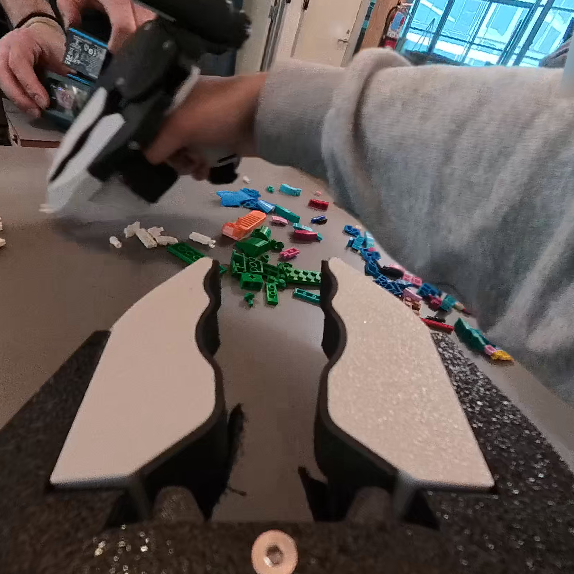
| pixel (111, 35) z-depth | 39.1cm |
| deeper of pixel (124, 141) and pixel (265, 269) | Pixel (265, 269) |
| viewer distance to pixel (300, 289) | 30.1cm |
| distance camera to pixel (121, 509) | 5.9cm |
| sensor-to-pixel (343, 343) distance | 9.1cm |
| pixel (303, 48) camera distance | 442.9cm |
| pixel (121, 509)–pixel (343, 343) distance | 5.5cm |
